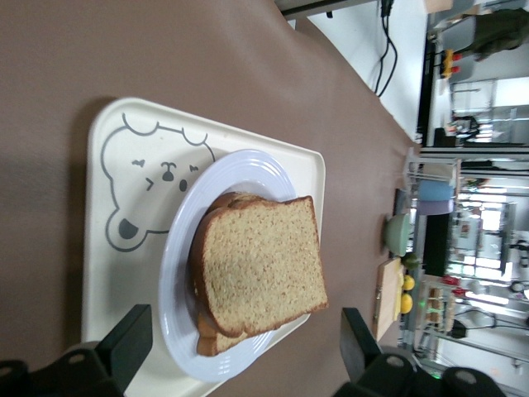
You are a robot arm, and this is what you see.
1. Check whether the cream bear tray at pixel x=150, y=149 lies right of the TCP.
No.
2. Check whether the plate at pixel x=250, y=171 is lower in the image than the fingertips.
No.
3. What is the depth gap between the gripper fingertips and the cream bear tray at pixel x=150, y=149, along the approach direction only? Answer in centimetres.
9.6 centimetres.
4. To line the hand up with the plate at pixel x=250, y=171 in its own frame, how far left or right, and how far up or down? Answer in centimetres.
0.6 centimetres left / 7.8 centimetres up.
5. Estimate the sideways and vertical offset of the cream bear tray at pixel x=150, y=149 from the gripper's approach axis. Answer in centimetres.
8.2 centimetres left / 9.6 centimetres up.
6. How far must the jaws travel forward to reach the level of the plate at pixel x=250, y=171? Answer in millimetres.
157 millimetres.
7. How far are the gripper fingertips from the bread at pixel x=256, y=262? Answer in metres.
0.109 metres.
